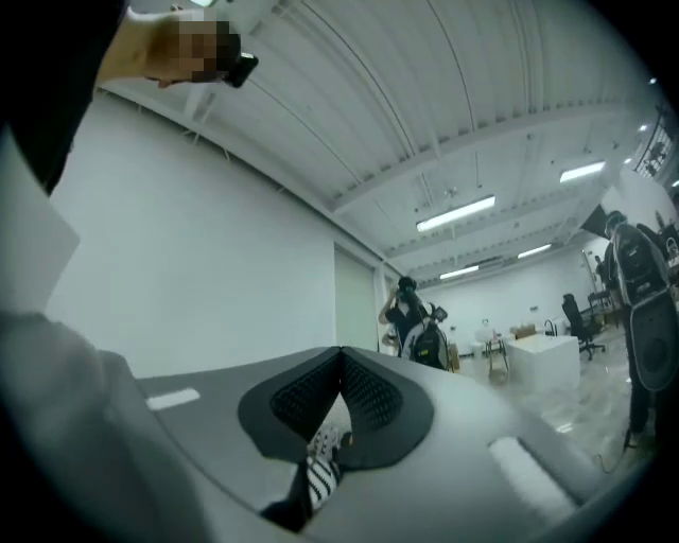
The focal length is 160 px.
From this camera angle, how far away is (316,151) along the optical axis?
1404 millimetres

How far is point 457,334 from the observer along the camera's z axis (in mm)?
3711

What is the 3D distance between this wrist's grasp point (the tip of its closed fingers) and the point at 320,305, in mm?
1655

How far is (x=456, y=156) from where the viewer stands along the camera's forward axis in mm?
1174

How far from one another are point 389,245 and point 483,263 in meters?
2.786

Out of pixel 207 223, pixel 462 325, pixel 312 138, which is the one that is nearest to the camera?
pixel 207 223

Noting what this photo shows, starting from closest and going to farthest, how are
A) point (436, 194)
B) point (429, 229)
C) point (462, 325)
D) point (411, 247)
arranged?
1. point (436, 194)
2. point (429, 229)
3. point (411, 247)
4. point (462, 325)

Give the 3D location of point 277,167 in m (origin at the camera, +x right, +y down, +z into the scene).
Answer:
(-0.680, -1.090, 1.445)

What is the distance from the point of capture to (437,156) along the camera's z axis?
3.946 ft

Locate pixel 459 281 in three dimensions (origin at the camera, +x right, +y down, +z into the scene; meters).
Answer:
(3.338, 0.320, 3.921)

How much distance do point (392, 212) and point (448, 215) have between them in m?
0.806

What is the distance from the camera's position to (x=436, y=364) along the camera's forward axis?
0.951 metres

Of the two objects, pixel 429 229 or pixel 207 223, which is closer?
pixel 207 223

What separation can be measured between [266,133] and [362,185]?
1182 mm

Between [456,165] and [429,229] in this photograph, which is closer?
[456,165]

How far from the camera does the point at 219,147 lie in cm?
110.6

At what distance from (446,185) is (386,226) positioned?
1.118 meters

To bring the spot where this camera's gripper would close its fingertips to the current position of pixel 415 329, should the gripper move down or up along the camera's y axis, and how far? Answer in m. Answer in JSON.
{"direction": "down", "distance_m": 0.374}

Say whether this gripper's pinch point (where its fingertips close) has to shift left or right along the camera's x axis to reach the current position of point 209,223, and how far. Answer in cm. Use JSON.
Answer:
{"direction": "left", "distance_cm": 100.5}

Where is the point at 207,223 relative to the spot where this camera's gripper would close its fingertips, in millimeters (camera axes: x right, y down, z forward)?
(-1014, -410, 868)

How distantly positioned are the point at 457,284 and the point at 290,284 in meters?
4.702

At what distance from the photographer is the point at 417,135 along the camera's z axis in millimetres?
1206

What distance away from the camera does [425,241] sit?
2.902 meters

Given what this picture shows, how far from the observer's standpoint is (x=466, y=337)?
3.551 metres

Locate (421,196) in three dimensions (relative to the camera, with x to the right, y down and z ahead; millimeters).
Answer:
(1102, -1019, 1963)

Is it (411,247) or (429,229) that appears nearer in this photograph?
(429,229)

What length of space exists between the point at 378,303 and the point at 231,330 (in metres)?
2.694
